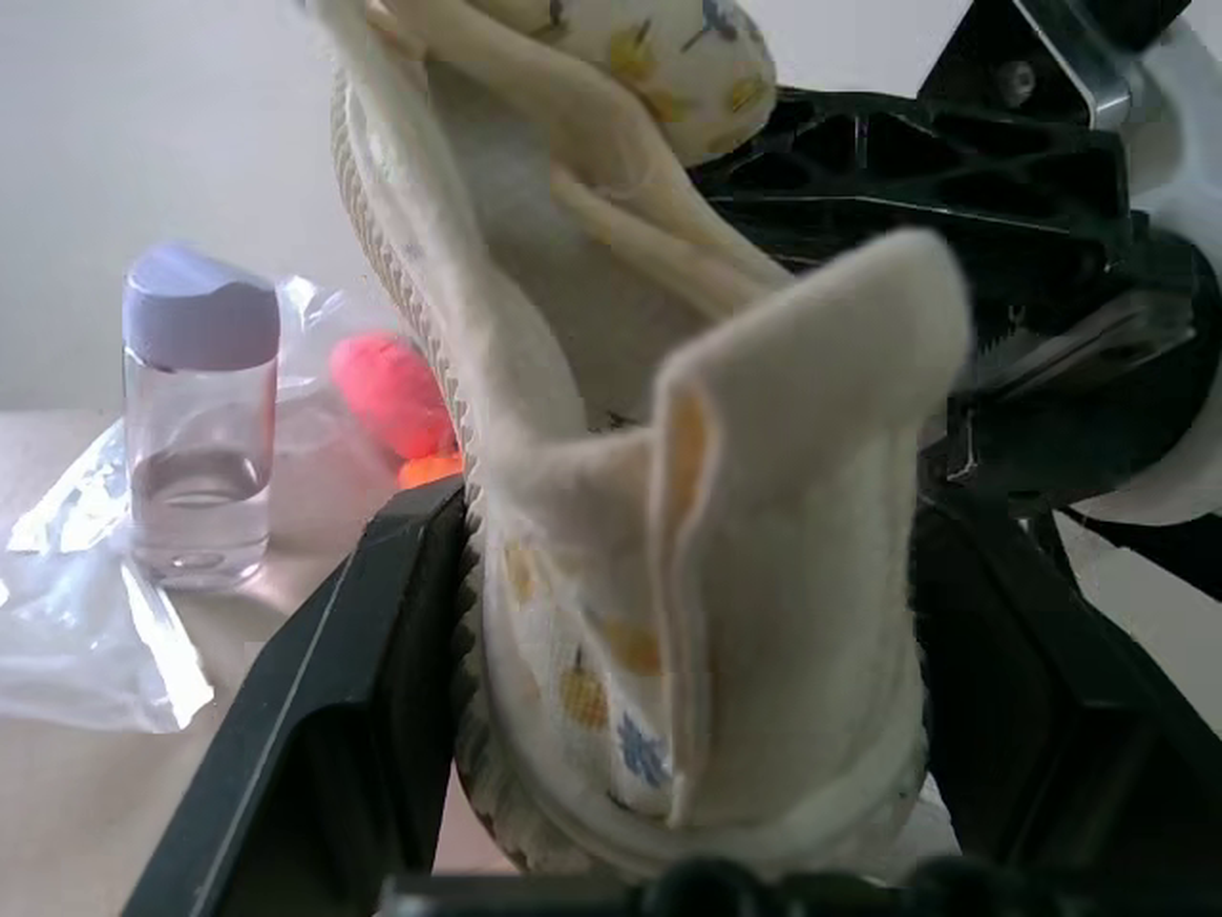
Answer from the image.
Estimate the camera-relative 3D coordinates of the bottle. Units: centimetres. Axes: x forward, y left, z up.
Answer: [26.3, 14.4, 5.0]
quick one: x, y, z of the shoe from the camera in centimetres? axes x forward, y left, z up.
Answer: [7.2, 0.6, 1.8]
